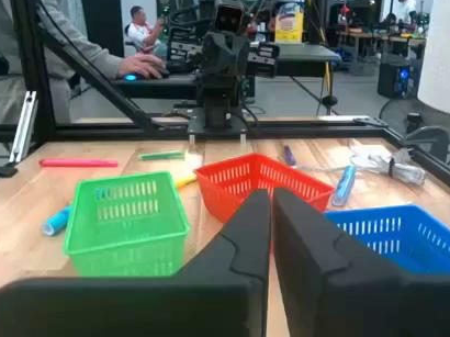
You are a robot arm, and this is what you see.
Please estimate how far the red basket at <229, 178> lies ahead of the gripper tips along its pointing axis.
About 35.8 centimeters, forward only.
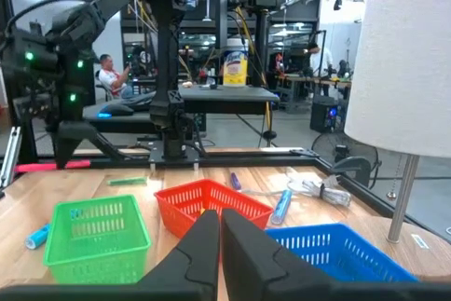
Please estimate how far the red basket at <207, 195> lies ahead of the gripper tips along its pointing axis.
About 37.8 centimeters, forward only.
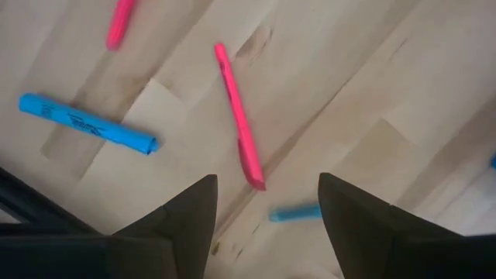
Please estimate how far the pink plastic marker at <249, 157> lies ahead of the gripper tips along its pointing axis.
About 11.5 centimeters, forward only.
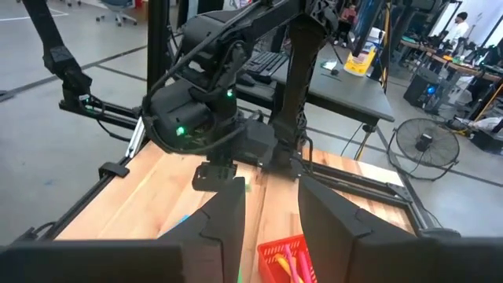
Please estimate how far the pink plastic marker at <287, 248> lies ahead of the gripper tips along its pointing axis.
About 26.3 centimeters, forward only.
